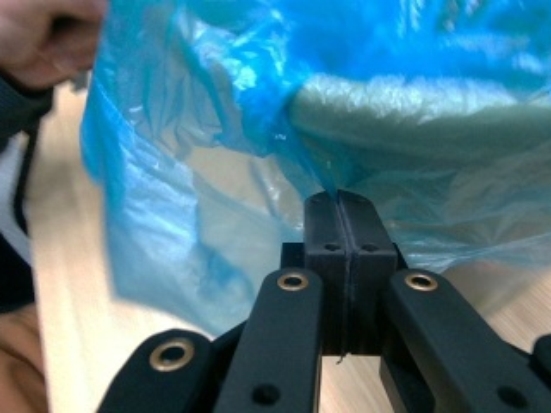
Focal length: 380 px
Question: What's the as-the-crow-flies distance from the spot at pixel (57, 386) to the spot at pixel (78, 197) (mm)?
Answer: 175 mm.

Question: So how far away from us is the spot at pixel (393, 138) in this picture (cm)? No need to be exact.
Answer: 11 cm.

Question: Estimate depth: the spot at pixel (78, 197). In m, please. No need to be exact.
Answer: 0.37 m.

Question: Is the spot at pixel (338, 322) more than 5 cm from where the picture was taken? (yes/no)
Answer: Yes.

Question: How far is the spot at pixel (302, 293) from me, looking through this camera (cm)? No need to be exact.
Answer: 7 cm.

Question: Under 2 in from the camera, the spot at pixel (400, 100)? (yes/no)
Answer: No.

